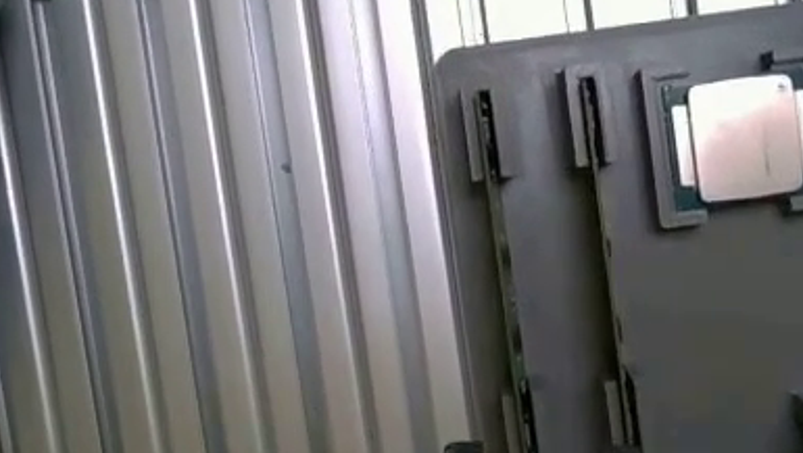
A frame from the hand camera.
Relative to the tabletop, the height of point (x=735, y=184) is 1.9cm.
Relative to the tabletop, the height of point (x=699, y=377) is 0.0cm.
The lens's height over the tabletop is 31.1cm.
